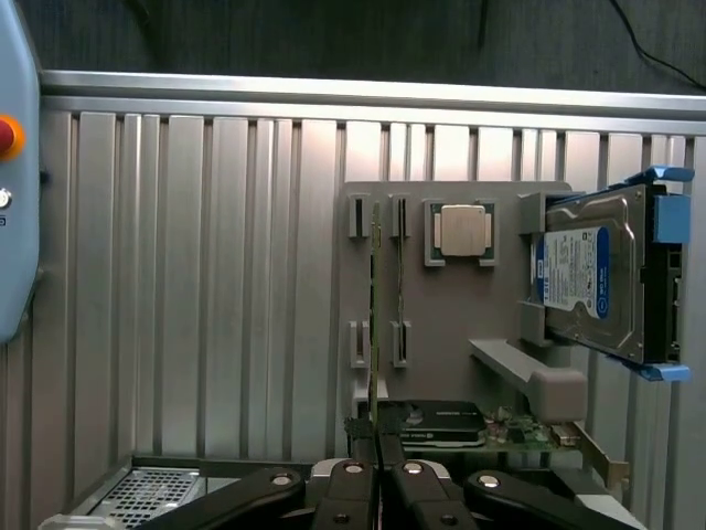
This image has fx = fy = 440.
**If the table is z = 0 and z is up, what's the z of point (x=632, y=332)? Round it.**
Measured up from the table, point (x=632, y=332) is at 15 cm.

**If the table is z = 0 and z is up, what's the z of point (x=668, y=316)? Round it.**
Relative to the table, the height of point (x=668, y=316) is 15 cm.

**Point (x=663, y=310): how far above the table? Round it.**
Relative to the table, the height of point (x=663, y=310) is 15 cm.

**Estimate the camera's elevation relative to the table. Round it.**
The lens's height over the table is 39 cm.

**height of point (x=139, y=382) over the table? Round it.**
Measured up from the table, point (x=139, y=382) is at 0 cm.

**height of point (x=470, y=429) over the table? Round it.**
Measured up from the table, point (x=470, y=429) is at 8 cm.

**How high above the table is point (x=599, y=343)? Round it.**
Measured up from the table, point (x=599, y=343) is at 11 cm.

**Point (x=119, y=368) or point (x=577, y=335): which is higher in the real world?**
The one that's higher is point (x=577, y=335).

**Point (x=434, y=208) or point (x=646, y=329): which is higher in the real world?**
The one that's higher is point (x=646, y=329).

